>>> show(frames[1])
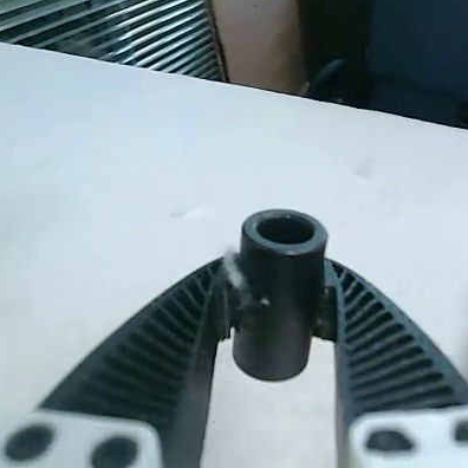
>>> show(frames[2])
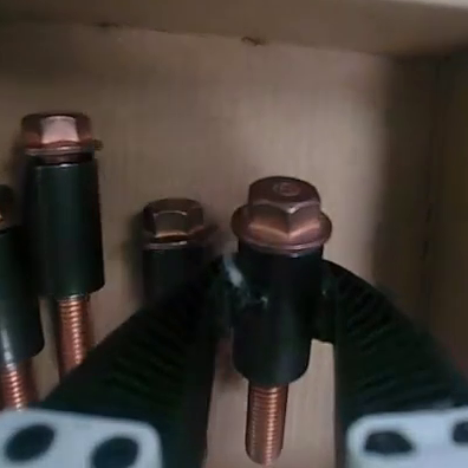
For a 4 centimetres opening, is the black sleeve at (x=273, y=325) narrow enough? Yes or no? yes
